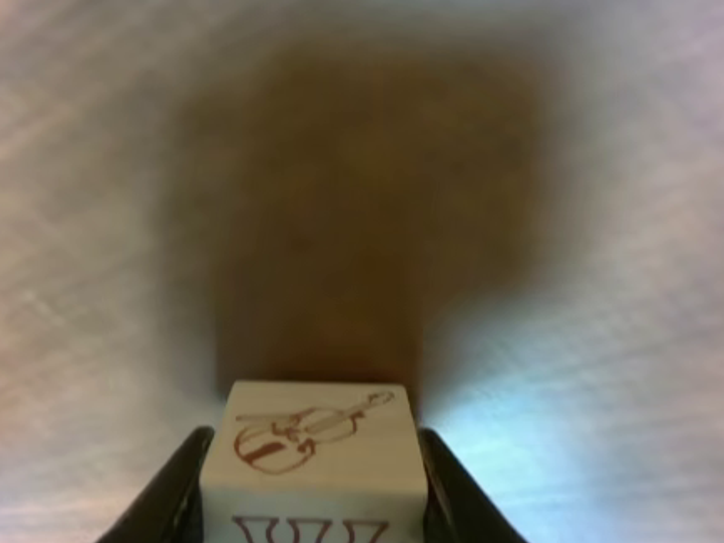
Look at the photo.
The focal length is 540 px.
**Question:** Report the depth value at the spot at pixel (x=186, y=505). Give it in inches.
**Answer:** 2.7 in

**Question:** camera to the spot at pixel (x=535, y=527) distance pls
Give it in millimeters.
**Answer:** 112 mm

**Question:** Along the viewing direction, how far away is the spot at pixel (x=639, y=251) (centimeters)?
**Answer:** 9.0 cm

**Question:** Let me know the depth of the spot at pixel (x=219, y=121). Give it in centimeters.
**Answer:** 8.6 cm

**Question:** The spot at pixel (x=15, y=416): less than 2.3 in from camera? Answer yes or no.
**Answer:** No

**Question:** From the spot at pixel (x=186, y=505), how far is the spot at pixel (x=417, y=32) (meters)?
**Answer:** 0.073 m

